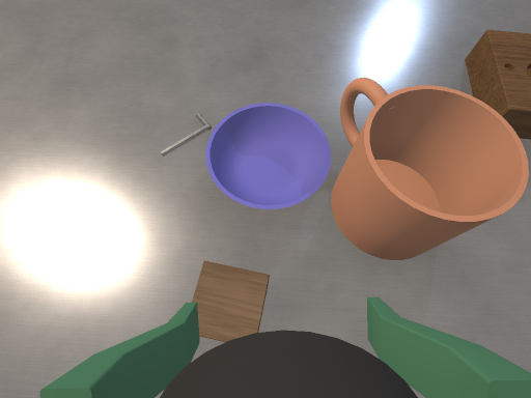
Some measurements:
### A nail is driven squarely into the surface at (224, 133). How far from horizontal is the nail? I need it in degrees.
29 deg

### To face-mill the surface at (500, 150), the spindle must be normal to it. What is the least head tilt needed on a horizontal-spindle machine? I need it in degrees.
0 deg

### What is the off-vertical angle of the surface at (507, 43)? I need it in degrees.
90 deg

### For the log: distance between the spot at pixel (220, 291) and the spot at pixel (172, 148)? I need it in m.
0.131 meters

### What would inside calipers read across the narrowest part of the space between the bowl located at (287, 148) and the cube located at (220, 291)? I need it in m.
0.043 meters

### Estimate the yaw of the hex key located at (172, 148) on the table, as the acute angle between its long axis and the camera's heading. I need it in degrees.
50 deg

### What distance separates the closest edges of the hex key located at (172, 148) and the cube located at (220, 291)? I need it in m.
0.103 meters

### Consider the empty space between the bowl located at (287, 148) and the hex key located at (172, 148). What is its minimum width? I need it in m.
0.025 meters

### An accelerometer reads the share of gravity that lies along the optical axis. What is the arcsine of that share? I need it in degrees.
66 deg

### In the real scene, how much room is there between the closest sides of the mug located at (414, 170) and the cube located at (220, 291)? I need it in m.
0.066 meters

